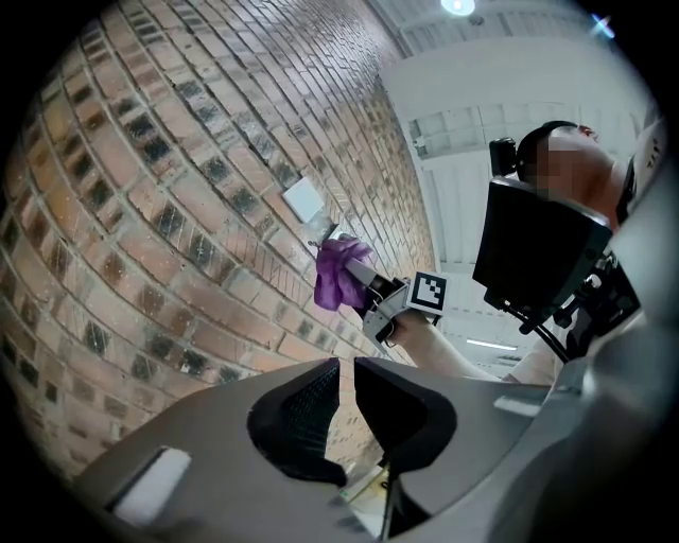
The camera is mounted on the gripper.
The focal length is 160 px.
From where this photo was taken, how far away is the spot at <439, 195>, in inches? 57.0 in
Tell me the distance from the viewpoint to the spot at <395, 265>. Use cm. 81.8 cm
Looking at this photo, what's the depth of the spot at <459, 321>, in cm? 275.4 cm
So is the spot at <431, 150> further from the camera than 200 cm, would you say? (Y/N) N
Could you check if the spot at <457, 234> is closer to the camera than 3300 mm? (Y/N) Y
